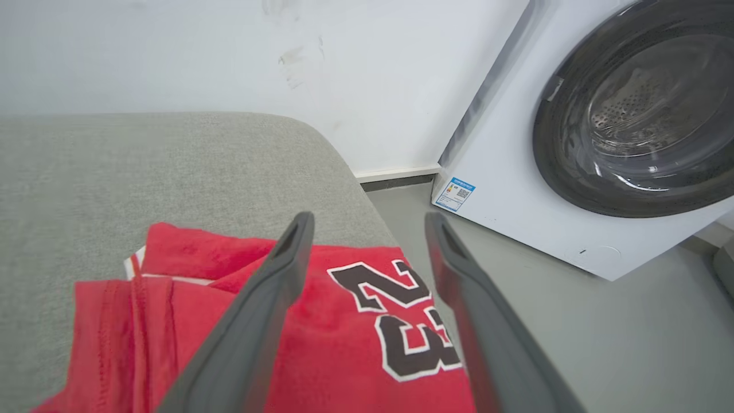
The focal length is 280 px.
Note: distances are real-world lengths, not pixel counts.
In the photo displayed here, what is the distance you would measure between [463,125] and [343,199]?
1.883 ft

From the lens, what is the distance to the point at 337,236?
25.1cm

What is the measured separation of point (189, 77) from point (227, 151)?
0.752ft

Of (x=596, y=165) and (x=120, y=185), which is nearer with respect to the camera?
(x=120, y=185)

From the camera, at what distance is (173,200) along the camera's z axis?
0.731 ft

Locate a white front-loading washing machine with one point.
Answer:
(573,172)

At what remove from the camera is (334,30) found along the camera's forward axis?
46.1 centimetres

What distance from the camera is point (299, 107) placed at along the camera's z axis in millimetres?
534

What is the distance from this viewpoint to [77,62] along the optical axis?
347 millimetres

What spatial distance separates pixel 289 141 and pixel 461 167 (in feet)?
1.814

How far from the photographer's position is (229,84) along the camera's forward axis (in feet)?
1.486

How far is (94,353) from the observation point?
4.64 inches

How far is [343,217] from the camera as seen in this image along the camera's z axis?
272 mm

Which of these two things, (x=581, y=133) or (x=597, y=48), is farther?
(x=581, y=133)

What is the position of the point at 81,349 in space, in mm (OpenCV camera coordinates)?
(-127, 65, 117)

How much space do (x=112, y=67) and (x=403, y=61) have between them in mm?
471

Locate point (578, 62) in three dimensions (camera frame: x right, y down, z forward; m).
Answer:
(0.389, -0.257, 0.498)

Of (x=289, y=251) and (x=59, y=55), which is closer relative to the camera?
(x=289, y=251)
